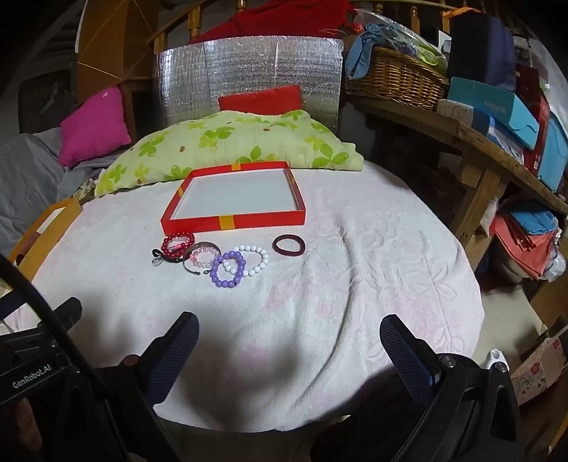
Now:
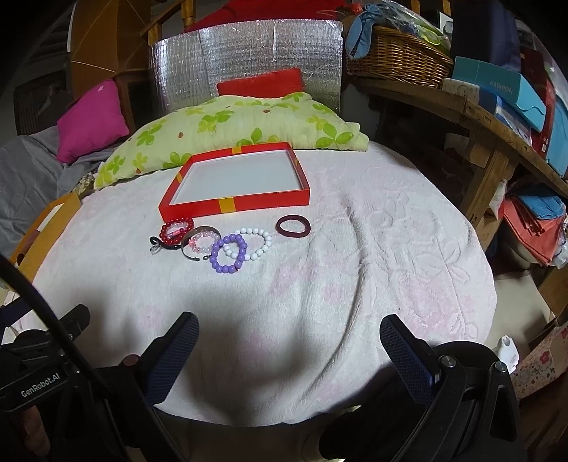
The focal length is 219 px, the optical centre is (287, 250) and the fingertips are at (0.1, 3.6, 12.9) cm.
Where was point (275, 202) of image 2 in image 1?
[272, 221]
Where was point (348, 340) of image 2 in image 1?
[338, 352]
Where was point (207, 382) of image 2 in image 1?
[205, 388]
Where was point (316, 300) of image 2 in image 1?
[309, 314]
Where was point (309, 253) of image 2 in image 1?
[304, 271]
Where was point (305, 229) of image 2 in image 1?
[300, 248]
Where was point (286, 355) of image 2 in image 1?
[281, 364]
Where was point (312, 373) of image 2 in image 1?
[305, 381]
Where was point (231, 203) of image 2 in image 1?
[230, 220]
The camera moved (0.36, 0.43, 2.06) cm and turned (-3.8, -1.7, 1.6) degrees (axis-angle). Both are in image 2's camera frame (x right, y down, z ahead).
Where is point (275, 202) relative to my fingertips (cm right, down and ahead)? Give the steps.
In image 1: (272, 221)
Lens distortion: small
With the camera's turn undone = (272, 221) rotated by (3.8, 1.7, -1.6) degrees = (277, 206)
Parallax in y = 206 - 202 = 4 px, too small to triangulate
Estimated depth ~ 35.2 cm
Right of the camera = (x - centre x) * depth / focal length = (275 - 287) * 35.2 / 219 = -1.9 cm
Down from the camera = (y - centre y) * depth / focal length = (202 - 250) * 35.2 / 219 = -7.7 cm
From the fingertips = (right, down, depth) - fingertips = (-1.9, -7.7, 35.2) - (0.1, 3.6, 12.9) = (-2.0, -11.3, 22.3) cm
Between the fingers? no
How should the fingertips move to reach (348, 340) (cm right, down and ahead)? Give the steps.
In image 1: (338, 352)
Lens distortion: too large to triangulate
Estimated depth ~ 21.5 cm
Right of the camera ~ 6.5 cm
Down from the camera ~ 9.7 cm
From the fingertips = (right, down, depth) - fingertips = (6.5, 9.7, 21.5) - (0.1, 3.6, 12.9) = (6.4, 6.1, 8.6) cm
Between the fingers? no
